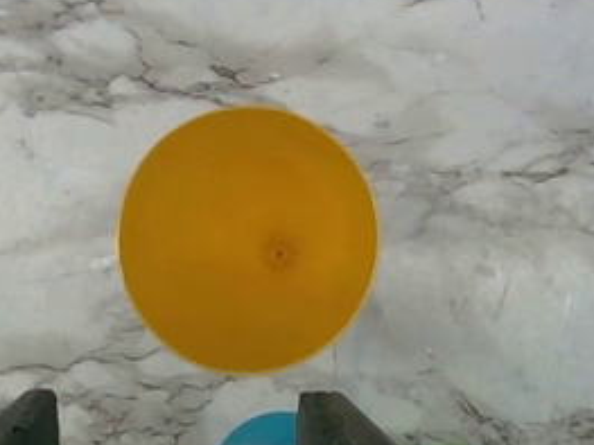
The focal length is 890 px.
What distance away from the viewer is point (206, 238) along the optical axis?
0.279 meters

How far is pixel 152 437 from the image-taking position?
0.437 m

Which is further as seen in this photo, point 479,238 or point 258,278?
point 479,238

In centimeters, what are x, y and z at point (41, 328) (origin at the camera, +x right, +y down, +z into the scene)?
(-13.1, 5.5, 44.5)

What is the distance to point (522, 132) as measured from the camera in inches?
17.22

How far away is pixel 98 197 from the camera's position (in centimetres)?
44.8

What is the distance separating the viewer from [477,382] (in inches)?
16.92

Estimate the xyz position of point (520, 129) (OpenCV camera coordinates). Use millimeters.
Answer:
(105, -43, 438)

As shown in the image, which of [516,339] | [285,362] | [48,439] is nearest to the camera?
[48,439]

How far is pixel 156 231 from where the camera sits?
0.279 metres

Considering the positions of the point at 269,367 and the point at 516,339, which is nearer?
the point at 269,367

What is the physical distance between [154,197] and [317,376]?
0.604 ft

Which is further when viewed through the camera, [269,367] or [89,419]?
[89,419]

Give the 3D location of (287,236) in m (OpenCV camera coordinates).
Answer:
(-0.003, 0.005, 0.279)

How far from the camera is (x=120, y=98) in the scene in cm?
45.1

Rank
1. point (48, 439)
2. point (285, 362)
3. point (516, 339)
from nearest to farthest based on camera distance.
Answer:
point (48, 439)
point (285, 362)
point (516, 339)

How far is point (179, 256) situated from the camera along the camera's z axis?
278mm

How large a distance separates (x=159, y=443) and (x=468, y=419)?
0.152 meters

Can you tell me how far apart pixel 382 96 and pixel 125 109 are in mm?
128

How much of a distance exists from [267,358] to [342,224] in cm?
4.7

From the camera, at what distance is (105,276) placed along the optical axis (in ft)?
1.459

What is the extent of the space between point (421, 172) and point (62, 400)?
212mm

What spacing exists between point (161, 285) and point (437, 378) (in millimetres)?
197
